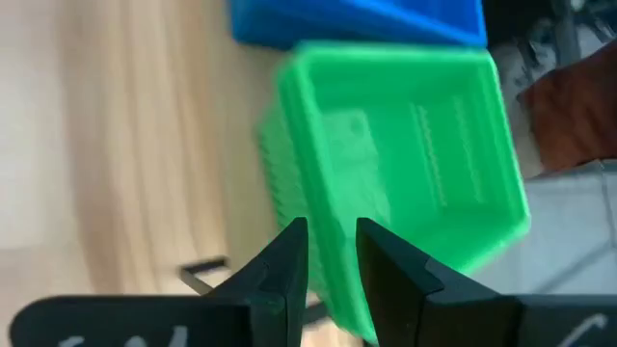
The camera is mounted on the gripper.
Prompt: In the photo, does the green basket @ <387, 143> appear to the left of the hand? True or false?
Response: false

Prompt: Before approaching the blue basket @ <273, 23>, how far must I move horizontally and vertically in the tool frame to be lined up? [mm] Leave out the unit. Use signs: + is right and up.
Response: [-28, 72]

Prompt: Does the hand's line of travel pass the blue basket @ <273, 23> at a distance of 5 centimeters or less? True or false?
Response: false

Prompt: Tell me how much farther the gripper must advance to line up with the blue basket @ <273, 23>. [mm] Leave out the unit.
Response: 76

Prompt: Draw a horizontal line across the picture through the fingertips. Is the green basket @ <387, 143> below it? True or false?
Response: false

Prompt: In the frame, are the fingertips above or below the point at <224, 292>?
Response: above

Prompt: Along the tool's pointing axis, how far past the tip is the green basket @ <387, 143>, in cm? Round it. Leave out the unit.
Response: 11

